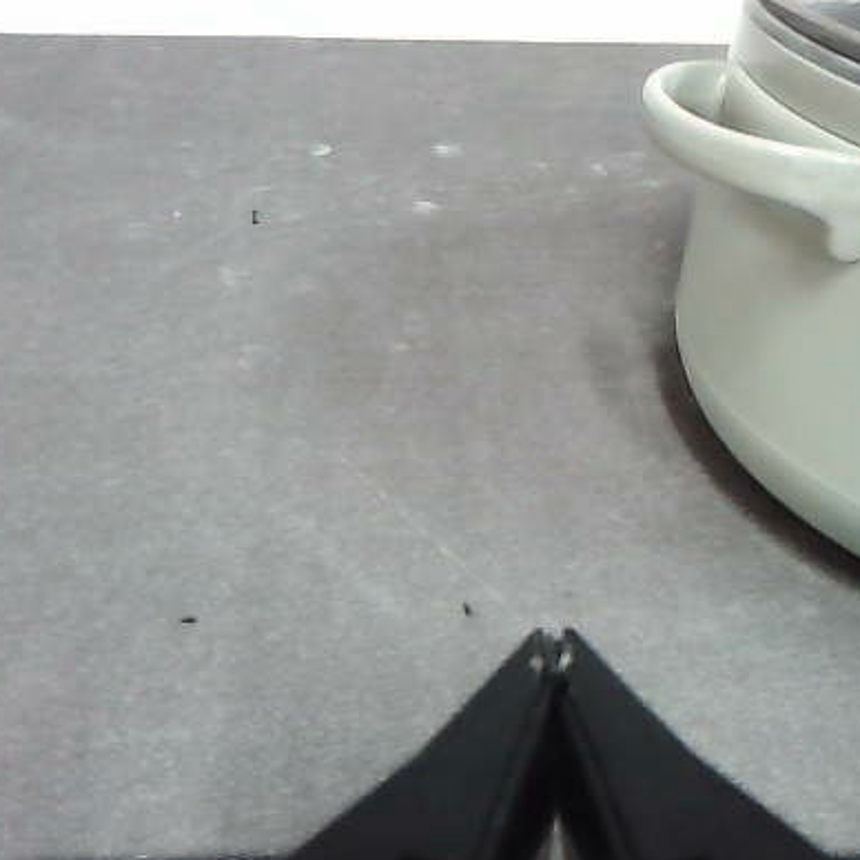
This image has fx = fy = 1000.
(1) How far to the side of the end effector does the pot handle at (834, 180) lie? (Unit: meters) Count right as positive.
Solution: 0.061
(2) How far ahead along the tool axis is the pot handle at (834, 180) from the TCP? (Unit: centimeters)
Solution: 12.3
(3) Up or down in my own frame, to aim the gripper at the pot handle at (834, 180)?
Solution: up
